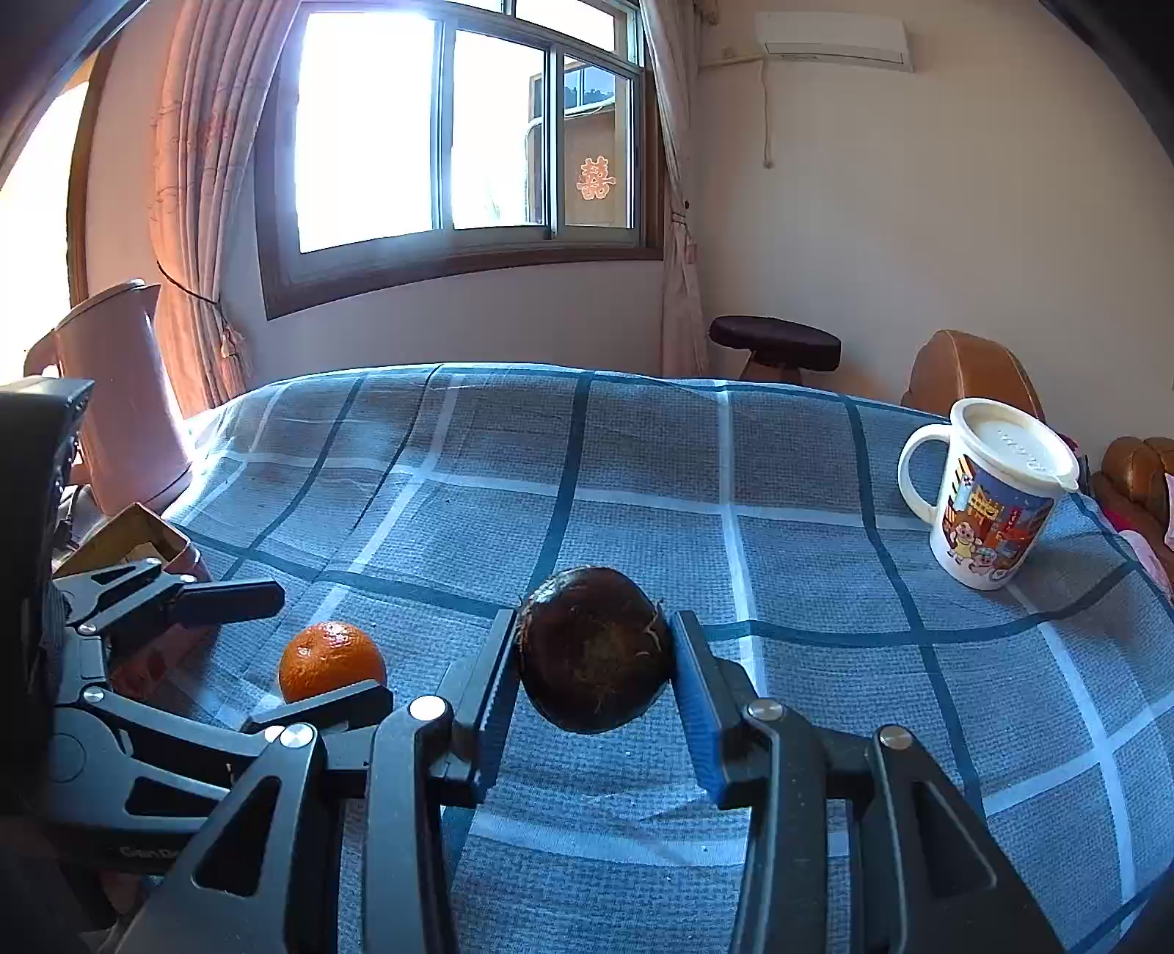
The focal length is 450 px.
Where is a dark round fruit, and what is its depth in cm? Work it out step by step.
Position in the image: (593, 641)
Edges: (522, 680), (661, 616)
Apparent size = √((661 - 522)² + (680 - 616)²) = 153 px
Actual size ≈ 3.8 cm
Distance from the camera = focal length × actual size / apparent size = 450 × 3.8 / 153 = 11.2 cm
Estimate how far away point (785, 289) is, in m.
1.99
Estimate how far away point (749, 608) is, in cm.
20.5
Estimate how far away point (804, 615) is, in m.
0.20
